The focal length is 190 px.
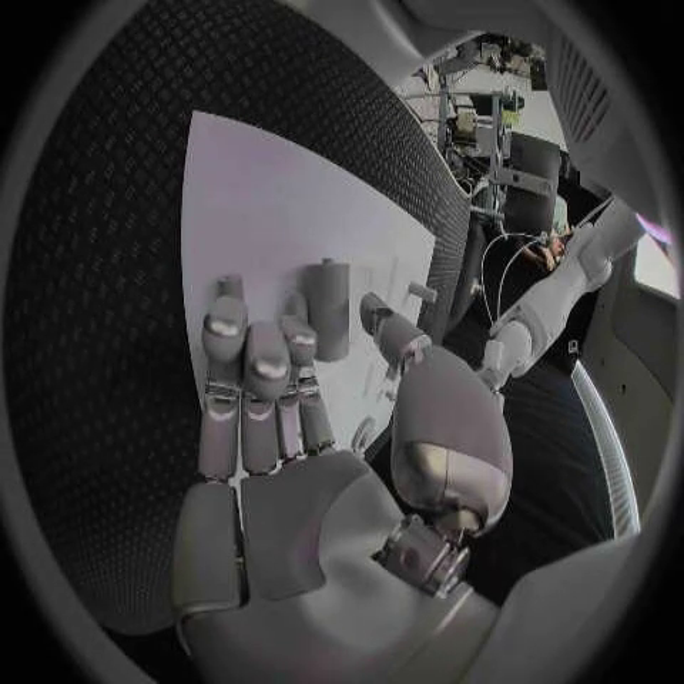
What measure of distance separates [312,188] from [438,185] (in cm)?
29.8

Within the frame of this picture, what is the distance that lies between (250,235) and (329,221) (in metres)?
0.068

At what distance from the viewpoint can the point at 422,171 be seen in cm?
23.1

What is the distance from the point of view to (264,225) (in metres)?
0.110

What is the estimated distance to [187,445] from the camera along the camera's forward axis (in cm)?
11.3

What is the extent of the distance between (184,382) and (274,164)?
12.9cm

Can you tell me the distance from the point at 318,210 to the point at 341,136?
58 mm

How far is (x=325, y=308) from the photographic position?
0.135 meters

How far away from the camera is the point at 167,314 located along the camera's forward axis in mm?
85

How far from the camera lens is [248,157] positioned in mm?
87

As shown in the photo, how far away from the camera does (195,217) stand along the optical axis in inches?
3.12

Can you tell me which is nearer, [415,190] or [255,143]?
[255,143]

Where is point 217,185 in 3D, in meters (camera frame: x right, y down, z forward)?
(-0.067, -0.070, 0.081)

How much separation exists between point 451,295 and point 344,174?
606 millimetres

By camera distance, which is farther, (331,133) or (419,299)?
(419,299)

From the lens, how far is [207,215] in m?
0.083

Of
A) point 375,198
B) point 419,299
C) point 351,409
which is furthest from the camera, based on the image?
point 419,299

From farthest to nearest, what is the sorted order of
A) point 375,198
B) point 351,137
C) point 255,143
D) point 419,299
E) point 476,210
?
point 476,210, point 419,299, point 375,198, point 351,137, point 255,143

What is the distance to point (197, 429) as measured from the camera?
0.388 feet

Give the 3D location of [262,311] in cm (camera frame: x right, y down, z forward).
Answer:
(-5.3, -1.7, 13.0)

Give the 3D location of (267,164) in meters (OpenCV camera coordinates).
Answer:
(-0.044, -0.090, 0.096)

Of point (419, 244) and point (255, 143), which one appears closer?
point (255, 143)

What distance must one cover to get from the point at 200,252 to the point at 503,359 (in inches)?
18.62
